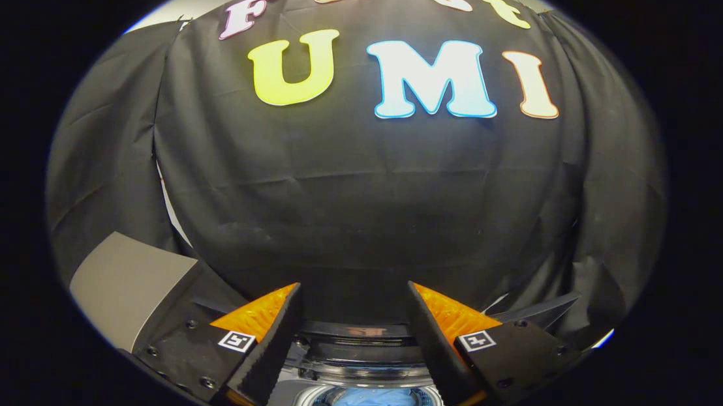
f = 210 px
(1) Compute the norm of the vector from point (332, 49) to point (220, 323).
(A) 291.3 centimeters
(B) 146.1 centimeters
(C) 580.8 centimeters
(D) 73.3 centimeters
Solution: D
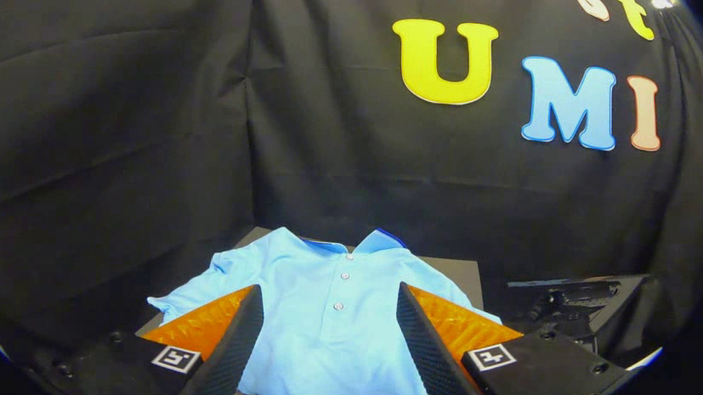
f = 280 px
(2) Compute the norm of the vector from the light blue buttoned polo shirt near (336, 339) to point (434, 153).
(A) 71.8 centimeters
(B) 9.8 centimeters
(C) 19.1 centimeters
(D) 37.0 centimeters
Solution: A
